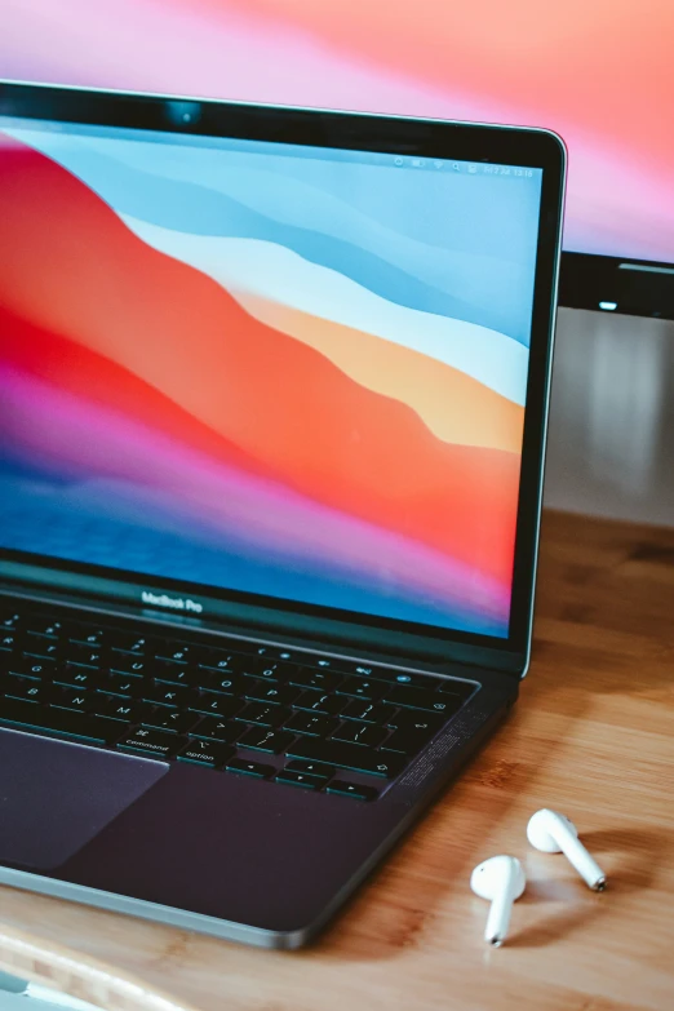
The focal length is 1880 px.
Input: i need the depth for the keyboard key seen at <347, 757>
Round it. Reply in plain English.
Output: The keyboard key seen at <347, 757> sits about 74 centimeters away.
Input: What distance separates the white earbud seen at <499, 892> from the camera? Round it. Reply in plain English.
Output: Estimated at 65 centimeters.
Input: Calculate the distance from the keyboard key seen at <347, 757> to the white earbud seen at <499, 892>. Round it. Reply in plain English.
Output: Just about 11 centimeters.
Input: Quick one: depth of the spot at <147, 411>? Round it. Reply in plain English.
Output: Looks like 88 centimeters.
